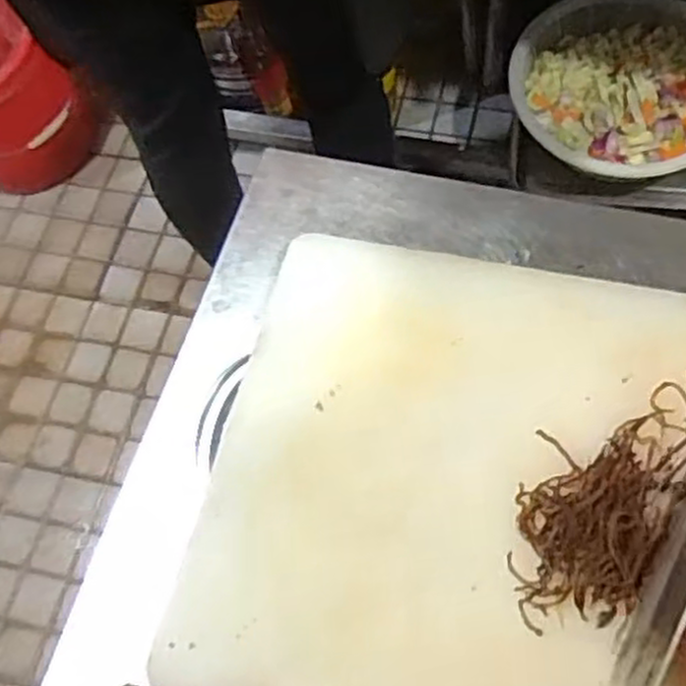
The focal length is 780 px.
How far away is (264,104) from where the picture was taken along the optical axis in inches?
57.01

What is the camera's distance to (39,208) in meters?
1.560

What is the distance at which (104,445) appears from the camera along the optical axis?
1.367m

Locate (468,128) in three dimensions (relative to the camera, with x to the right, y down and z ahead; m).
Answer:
(0.261, -0.440, 1.533)

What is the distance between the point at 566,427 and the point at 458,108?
1.184 metres

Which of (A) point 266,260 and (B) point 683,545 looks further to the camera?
(A) point 266,260

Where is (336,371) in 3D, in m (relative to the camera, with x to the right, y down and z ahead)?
(-0.001, 0.017, 0.514)

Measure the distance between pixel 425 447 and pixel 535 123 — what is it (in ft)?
2.894

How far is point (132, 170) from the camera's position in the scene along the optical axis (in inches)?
61.70

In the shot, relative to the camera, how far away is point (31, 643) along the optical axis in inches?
49.71

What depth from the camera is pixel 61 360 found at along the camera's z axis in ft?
4.731

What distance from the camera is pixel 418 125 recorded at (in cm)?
153.6

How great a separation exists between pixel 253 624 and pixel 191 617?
36mm

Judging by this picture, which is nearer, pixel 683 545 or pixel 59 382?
pixel 683 545

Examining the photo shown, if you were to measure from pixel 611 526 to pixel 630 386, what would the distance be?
3.51 inches

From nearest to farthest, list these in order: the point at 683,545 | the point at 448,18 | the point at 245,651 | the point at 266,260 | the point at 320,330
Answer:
the point at 683,545, the point at 245,651, the point at 320,330, the point at 266,260, the point at 448,18

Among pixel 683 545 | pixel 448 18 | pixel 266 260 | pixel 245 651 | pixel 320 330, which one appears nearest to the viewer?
pixel 683 545

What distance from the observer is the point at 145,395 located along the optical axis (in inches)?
54.92

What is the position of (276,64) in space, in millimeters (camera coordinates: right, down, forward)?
(-115, -507, 1397)

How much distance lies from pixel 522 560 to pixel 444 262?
0.200m

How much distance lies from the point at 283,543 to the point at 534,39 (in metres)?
1.056

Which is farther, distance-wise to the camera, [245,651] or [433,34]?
[433,34]

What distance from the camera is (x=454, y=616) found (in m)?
0.449
